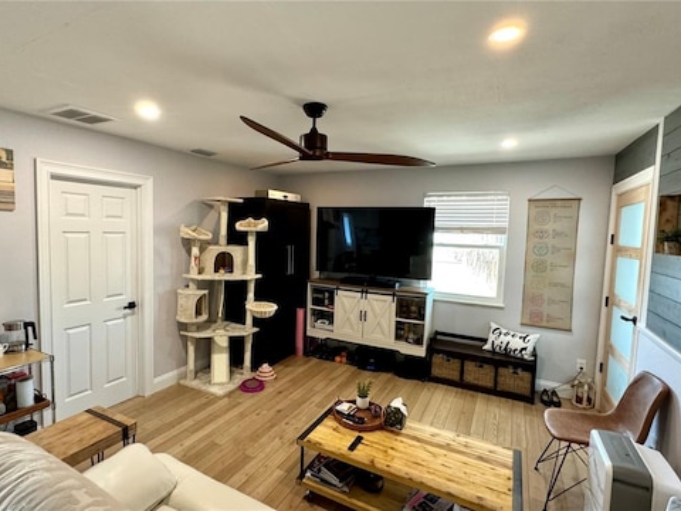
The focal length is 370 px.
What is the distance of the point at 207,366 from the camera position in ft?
13.4

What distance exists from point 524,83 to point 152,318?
3.47 meters

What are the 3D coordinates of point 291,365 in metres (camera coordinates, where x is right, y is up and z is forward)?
(-0.61, -1.33, 4.38)

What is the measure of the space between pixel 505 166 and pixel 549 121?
151 cm

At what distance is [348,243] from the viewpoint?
4531 millimetres

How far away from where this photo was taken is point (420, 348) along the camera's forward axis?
4097 millimetres

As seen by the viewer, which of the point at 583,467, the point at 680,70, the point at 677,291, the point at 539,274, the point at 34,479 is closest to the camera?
the point at 34,479

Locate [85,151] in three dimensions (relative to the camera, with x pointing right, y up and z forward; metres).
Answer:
(-2.07, 0.85, 2.79)

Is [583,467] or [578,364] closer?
[583,467]

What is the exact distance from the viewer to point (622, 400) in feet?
8.32

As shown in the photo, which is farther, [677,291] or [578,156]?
[578,156]

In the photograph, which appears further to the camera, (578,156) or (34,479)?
(578,156)

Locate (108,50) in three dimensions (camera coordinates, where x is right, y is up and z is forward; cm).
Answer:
(-102, 90, 152)

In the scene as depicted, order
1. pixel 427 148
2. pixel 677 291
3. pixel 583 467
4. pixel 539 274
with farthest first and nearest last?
pixel 539 274
pixel 427 148
pixel 583 467
pixel 677 291

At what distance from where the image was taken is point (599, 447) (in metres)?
1.96

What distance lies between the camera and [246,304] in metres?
3.86

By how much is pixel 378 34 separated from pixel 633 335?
281cm

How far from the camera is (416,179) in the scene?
4456 millimetres

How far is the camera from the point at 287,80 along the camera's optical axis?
1.83 meters

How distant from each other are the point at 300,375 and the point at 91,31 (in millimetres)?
3565

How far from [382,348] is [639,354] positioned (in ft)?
7.82

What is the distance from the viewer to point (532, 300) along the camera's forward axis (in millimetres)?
4002

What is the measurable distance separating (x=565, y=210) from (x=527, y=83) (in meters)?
2.33
